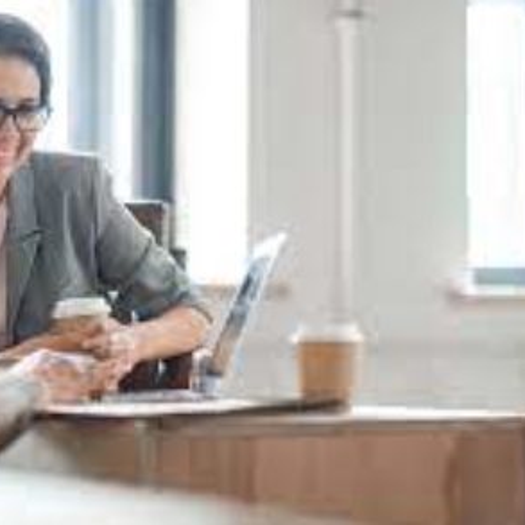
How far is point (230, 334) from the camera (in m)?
2.82
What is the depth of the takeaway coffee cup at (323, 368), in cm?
253.4
